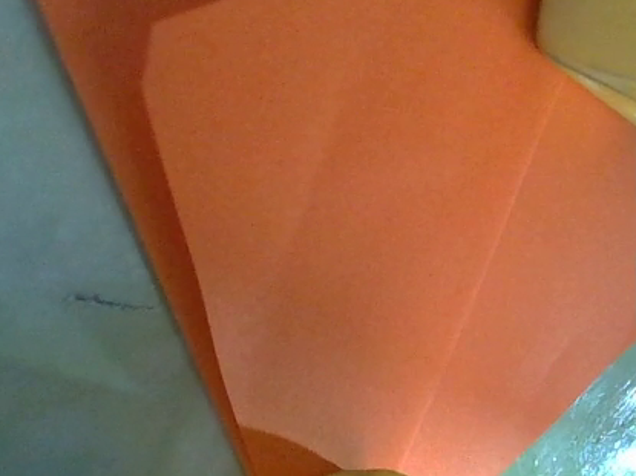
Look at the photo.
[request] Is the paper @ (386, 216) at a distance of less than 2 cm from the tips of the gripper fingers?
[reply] no
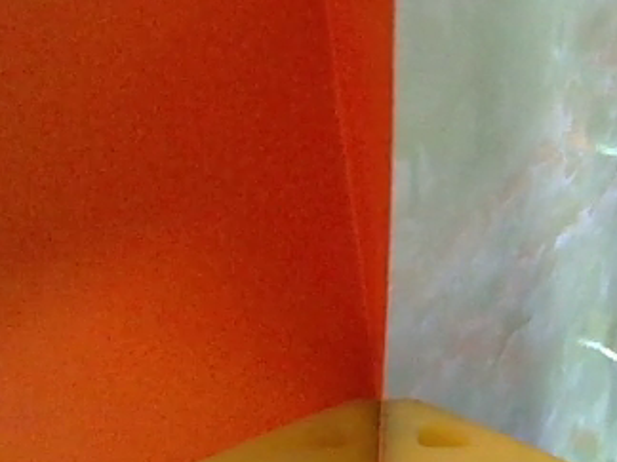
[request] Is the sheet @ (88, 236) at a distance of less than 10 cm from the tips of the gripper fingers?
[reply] yes
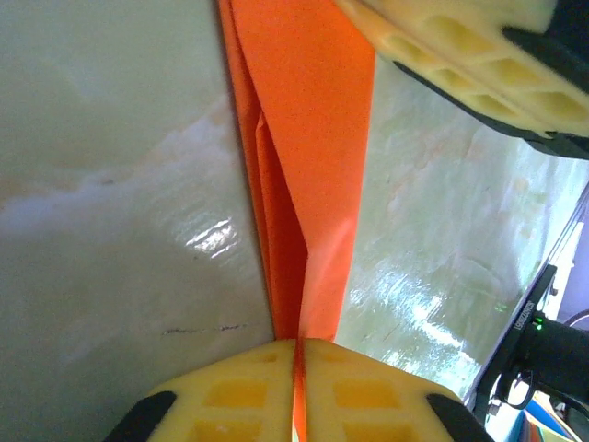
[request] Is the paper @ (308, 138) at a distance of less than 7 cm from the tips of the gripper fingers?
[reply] yes
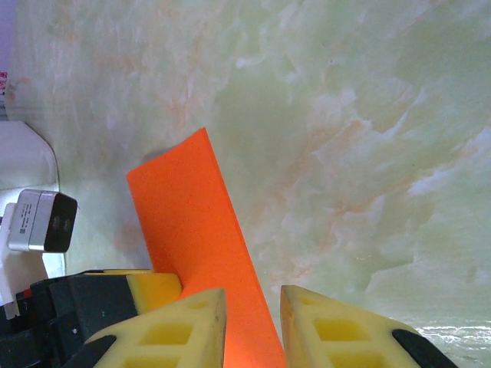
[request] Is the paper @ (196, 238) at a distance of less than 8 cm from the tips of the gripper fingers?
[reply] no
